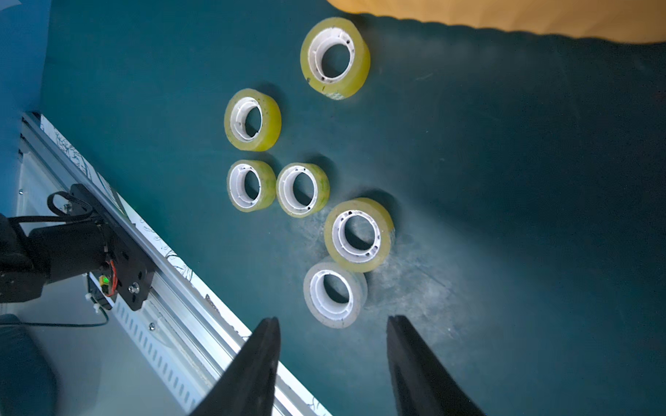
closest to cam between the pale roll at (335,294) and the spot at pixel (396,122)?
The spot at pixel (396,122).
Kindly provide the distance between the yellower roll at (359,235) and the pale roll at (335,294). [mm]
51mm.
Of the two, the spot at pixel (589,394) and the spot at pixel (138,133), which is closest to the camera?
The spot at pixel (589,394).
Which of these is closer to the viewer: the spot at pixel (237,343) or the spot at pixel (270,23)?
The spot at pixel (270,23).
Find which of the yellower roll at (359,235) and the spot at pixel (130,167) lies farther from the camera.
The spot at pixel (130,167).
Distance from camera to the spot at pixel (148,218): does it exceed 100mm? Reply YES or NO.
YES.
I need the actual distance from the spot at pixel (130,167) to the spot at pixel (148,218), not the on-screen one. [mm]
66mm.
